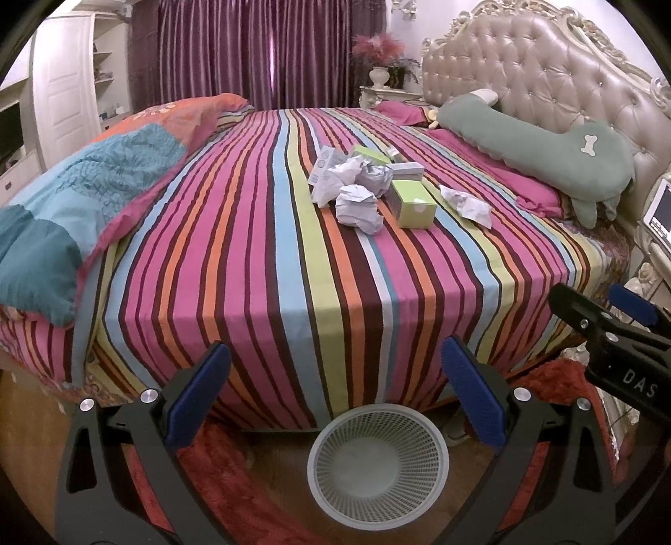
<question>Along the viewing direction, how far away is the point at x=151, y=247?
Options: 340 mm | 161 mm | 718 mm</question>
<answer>340 mm</answer>
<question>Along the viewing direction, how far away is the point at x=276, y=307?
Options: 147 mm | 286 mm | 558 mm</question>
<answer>286 mm</answer>
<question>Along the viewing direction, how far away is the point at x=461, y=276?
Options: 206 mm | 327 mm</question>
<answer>327 mm</answer>
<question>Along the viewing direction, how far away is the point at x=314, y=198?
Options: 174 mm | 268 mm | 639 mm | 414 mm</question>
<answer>414 mm</answer>
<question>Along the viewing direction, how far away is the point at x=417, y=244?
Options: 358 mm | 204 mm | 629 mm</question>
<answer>358 mm</answer>
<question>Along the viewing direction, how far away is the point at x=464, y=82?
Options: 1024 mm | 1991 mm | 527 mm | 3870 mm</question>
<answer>1024 mm</answer>
